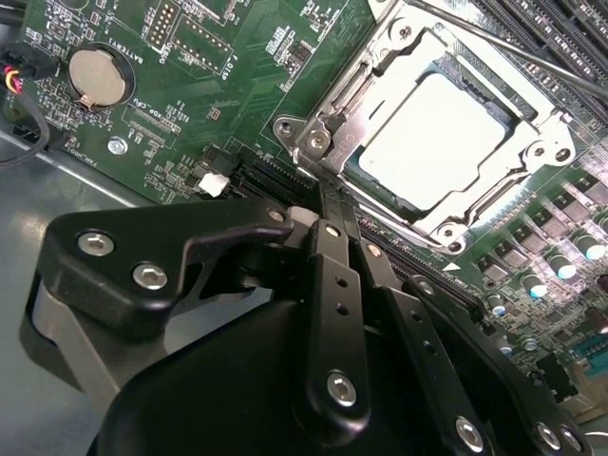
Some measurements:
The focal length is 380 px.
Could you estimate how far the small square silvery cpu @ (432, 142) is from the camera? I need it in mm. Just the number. 139
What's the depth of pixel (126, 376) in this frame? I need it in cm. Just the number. 6.2
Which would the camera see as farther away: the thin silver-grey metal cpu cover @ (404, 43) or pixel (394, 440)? thin silver-grey metal cpu cover @ (404, 43)
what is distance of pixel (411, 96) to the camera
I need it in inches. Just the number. 5.1
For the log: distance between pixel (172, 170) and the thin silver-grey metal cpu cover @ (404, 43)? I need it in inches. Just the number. 4.0
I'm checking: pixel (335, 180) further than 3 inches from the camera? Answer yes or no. Yes
